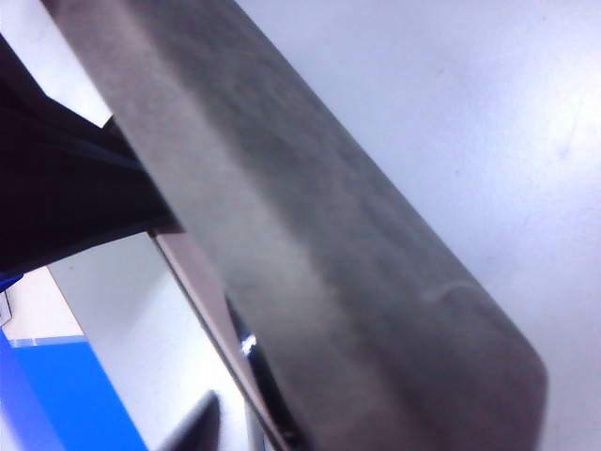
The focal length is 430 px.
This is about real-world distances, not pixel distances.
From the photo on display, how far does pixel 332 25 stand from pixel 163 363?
0.482ft

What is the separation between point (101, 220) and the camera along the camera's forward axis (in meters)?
0.14

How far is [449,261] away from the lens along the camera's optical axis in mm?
127

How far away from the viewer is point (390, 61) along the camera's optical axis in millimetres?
140

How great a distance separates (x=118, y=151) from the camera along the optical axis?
0.14m

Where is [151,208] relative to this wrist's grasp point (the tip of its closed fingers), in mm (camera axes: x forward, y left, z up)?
(52, 44, 43)

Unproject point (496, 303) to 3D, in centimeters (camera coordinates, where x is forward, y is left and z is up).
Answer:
(12.3, -5.5, -2.3)

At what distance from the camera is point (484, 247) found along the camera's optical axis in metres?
0.12

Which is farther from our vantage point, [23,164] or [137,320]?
[137,320]

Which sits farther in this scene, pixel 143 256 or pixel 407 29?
pixel 143 256

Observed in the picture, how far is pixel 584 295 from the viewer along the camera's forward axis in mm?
113

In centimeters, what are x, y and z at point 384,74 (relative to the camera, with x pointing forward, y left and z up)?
(14.1, -2.6, 4.9)

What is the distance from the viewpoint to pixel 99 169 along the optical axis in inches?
5.16

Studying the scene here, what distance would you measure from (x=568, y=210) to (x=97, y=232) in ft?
0.46

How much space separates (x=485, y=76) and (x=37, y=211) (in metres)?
0.14

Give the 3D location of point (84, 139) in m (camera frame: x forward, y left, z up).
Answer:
(0.133, 0.069, 0.026)

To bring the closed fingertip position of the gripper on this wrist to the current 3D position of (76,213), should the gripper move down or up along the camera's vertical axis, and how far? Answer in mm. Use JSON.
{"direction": "up", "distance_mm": 40}

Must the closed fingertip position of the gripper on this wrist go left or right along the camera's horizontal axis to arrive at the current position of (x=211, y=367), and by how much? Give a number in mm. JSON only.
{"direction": "left", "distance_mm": 28}

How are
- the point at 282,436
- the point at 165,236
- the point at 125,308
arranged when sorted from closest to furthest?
the point at 282,436, the point at 165,236, the point at 125,308

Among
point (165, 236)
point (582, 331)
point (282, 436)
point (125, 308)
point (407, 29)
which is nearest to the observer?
point (282, 436)

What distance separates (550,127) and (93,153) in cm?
13.3

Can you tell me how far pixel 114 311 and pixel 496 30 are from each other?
0.18 m

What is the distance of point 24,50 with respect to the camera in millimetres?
234

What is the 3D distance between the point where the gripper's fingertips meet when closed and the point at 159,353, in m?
0.10

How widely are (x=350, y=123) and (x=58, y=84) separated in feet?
0.54

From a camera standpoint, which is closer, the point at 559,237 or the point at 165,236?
the point at 559,237

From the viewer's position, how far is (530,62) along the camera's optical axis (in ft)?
0.40
